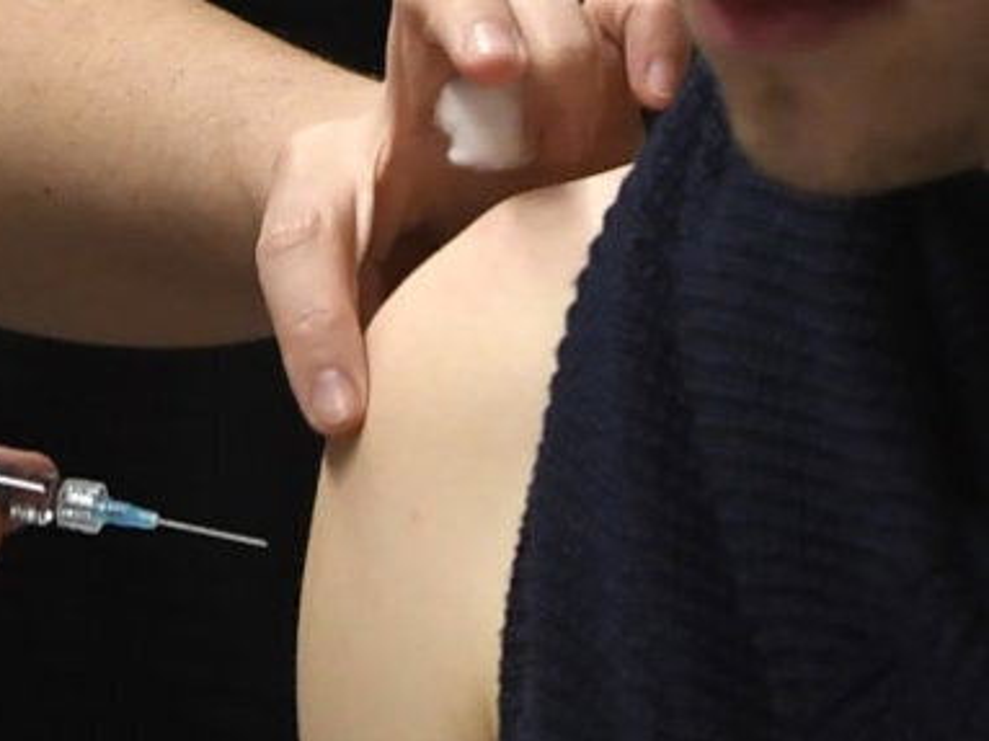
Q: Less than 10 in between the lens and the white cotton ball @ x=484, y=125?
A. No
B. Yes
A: A
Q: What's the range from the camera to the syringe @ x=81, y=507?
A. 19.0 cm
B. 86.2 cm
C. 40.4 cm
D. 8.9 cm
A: B
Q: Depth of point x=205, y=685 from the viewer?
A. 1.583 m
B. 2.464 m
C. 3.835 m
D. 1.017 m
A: D
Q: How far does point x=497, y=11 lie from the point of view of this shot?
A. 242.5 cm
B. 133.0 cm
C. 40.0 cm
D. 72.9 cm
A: D
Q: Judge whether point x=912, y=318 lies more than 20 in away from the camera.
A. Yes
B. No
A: A
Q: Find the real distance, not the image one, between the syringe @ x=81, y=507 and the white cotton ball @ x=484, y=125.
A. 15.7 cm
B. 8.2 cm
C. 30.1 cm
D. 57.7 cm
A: A
